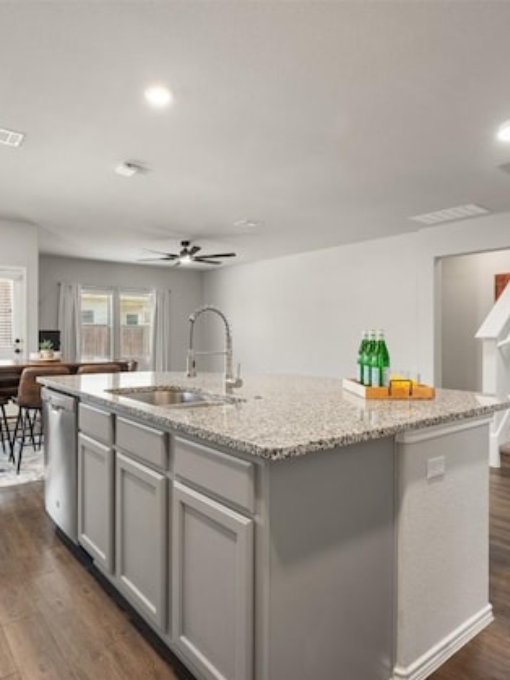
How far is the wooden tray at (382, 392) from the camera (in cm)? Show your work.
Endpoints: (343, 389), (435, 390)
Actual size ≈ 38.6 cm
Size in the image = √((435 - 343)² + (390 - 389)²) = 92 px
Focal length ≈ 450 px
Distance from the camera = focal length × actual size / size in the image = 450 × 38.6 / 92 = 188.8 cm
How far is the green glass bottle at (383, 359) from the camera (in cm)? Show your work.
Endpoints: (383, 333), (385, 386)
Actual size ≈ 23.1 cm
Size in the image = √((385 - 383)² + (386 - 333)²) = 53 px
Distance from the camera = focal length × actual size / size in the image = 450 × 23.1 / 53 = 196.1 cm
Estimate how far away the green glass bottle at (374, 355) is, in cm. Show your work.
Endpoints: (373, 331), (374, 387)
Actual size ≈ 24.2 cm
Size in the image = √((374 - 373)² + (387 - 331)²) = 56 px
Distance from the camera = focal length × actual size / size in the image = 450 × 24.2 / 56 = 194.5 cm
